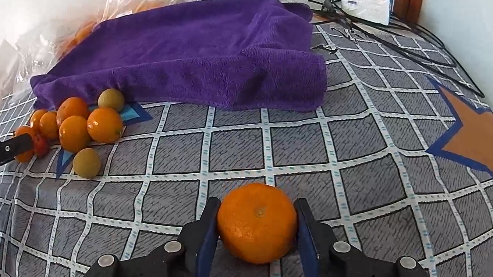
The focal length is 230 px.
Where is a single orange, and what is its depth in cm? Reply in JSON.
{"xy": [257, 223], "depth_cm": 9.5}
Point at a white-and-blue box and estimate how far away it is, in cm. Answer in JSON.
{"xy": [366, 1], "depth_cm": 29.5}
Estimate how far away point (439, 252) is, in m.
0.087
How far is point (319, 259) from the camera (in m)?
0.072
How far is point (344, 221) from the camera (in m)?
0.114
